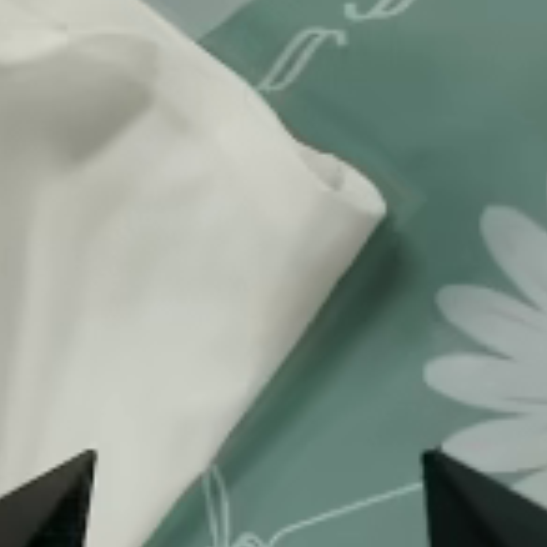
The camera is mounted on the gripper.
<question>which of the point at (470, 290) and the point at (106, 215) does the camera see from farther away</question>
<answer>The point at (106, 215).</answer>
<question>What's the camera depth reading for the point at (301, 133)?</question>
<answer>About 23.3 cm.</answer>
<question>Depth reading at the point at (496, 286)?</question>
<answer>About 21.8 cm.</answer>
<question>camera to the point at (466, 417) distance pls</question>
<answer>About 22.8 cm.</answer>
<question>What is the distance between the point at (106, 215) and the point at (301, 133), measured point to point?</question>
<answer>About 7.0 cm.</answer>
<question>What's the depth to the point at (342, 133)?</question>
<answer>About 22.8 cm.</answer>
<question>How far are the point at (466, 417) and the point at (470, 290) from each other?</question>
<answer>About 3.5 cm.</answer>
